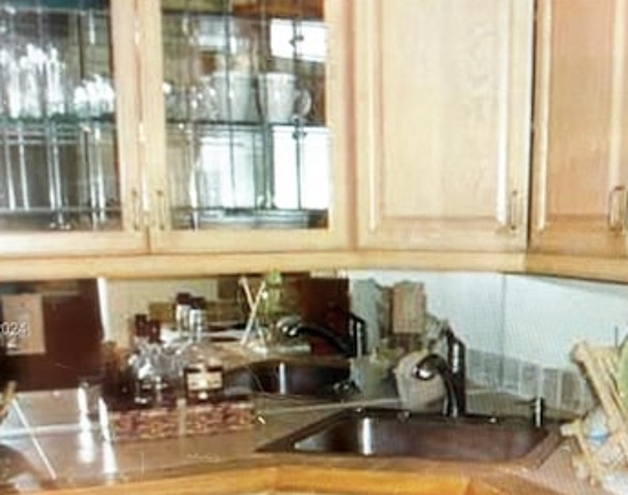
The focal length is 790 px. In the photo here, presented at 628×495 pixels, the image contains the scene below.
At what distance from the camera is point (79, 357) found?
66.0 inches

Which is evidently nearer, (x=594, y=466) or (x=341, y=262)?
(x=594, y=466)

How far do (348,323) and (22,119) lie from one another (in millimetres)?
822

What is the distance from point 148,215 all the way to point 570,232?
787mm

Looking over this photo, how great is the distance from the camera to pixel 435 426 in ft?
5.52

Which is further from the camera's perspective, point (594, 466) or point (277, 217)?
point (277, 217)

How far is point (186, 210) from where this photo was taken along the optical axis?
1595 mm

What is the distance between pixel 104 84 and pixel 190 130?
0.17 meters

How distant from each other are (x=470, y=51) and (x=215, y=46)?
502 mm

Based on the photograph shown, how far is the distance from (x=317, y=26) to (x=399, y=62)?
0.59ft

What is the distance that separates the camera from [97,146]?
5.12 feet

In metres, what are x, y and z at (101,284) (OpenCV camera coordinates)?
(-0.44, 0.08, 1.69)

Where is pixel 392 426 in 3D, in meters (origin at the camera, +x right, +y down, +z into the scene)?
(0.17, 0.39, 1.71)

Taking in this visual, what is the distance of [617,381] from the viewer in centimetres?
120

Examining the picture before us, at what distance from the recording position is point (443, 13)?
1.56 meters

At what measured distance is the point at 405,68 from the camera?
5.23 feet

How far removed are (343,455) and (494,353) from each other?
579mm

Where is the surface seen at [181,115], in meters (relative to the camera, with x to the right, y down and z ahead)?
(-0.25, -0.25, 1.60)

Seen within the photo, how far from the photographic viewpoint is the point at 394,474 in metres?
1.33

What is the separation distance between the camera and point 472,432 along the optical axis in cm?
165
